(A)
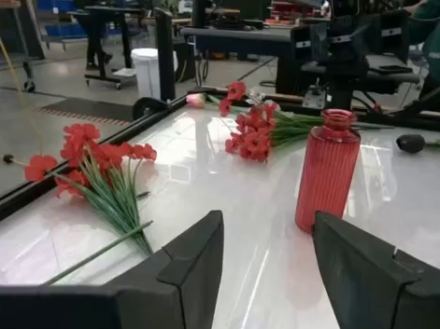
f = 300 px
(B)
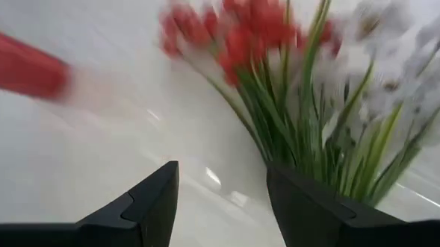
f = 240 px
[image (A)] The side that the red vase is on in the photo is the right.
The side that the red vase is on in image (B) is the left.
